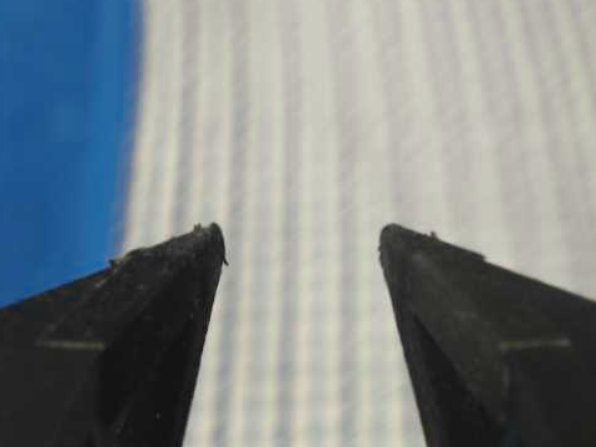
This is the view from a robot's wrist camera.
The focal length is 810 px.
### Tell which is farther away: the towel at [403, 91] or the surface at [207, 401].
The towel at [403, 91].

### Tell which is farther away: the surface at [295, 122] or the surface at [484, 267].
The surface at [295, 122].

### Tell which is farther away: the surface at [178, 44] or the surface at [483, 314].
The surface at [178, 44].

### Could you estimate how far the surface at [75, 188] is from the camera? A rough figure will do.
417 mm.

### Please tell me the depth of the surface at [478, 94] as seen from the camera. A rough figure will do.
441 mm.

